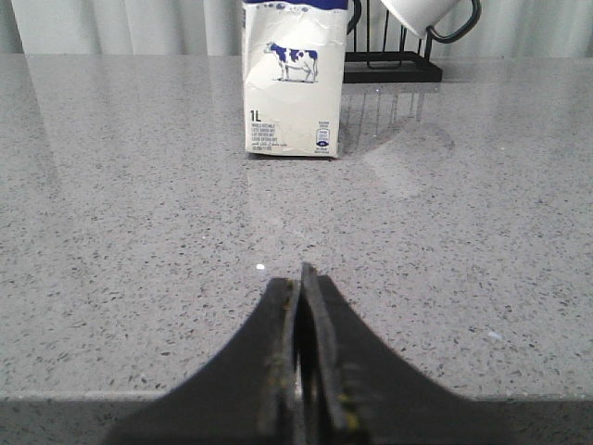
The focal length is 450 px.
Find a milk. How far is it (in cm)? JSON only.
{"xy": [293, 39], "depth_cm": 31.8}
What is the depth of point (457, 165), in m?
0.355
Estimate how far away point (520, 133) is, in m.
0.421
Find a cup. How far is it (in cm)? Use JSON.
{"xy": [419, 16], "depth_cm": 52.5}
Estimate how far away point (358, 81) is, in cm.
58.3
